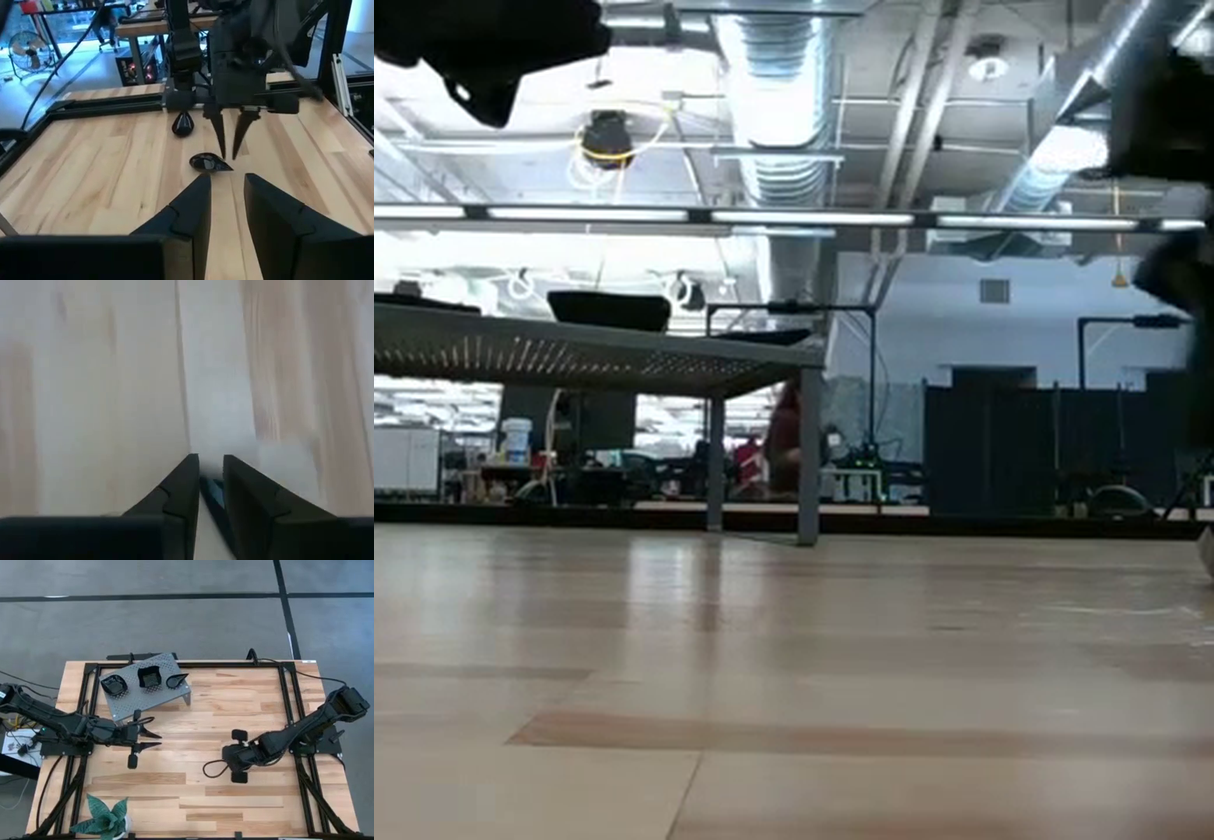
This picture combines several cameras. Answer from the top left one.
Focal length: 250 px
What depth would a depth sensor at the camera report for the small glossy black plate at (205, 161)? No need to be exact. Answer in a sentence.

The depth is 0.46 meters.

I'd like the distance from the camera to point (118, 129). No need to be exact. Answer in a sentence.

The camera is 0.62 meters from point (118, 129).

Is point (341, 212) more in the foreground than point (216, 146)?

Yes.

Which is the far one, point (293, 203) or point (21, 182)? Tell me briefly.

Probably point (21, 182).

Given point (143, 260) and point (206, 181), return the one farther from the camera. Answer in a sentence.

The farther one is point (206, 181).

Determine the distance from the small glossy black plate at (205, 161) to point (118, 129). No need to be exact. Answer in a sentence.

I'd say 0.26 meters.

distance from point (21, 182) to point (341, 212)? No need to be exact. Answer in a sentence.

That's roughly 0.56 meters.

